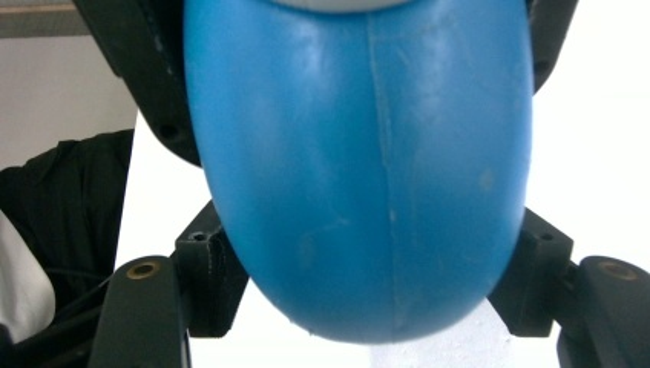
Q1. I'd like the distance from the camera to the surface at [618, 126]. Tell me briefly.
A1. The camera is 24 centimeters from the surface at [618, 126].

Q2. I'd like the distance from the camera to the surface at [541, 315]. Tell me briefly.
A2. The camera is 6 centimeters from the surface at [541, 315].

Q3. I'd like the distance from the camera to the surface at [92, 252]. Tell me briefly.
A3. The camera is 37 centimeters from the surface at [92, 252].

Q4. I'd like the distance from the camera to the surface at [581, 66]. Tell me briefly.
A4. The camera is 26 centimeters from the surface at [581, 66].

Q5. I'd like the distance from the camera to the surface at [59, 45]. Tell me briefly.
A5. The camera is 109 centimeters from the surface at [59, 45].

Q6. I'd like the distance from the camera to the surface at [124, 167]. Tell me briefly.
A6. The camera is 39 centimeters from the surface at [124, 167].

